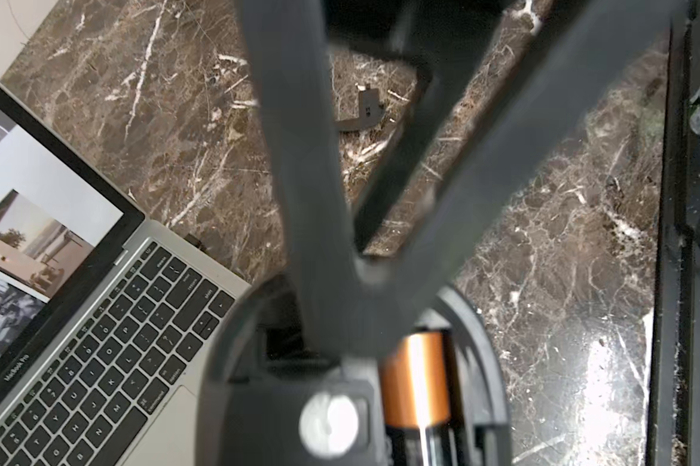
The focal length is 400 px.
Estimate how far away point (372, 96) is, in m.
0.374
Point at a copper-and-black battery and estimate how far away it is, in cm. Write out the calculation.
Pixel: (415, 380)
Edge pixels: (389, 458), (457, 451)
Size in pixels = √((457 - 389)² + (458 - 451)²) = 68 px
True size ≈ 1.3 cm
Distance = focal length × true size / size in pixels = 400 × 1.3 / 68 = 7.6 cm
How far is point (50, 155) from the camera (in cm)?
28.7
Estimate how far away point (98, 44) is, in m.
0.477
